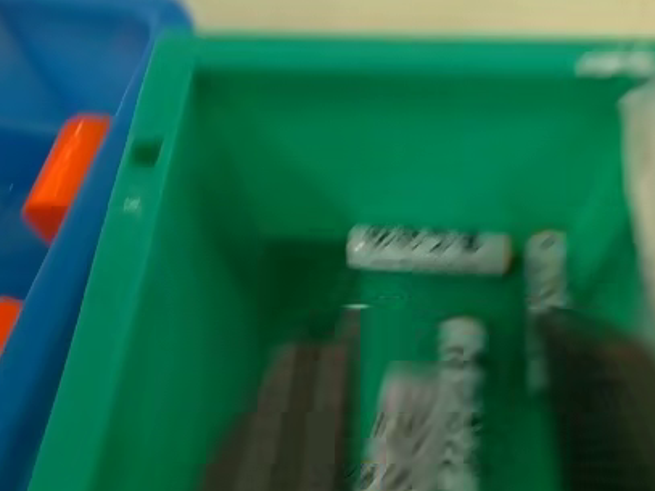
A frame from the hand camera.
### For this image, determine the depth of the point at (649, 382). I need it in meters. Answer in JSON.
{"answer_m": 0.067}

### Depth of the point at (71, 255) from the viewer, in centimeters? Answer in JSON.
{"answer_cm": 14.3}

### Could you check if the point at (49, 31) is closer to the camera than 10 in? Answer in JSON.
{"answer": true}

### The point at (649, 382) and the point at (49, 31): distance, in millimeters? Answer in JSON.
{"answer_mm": 186}

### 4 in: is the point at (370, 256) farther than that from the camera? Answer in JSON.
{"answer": true}

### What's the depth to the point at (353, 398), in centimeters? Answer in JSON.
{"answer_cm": 7.1}

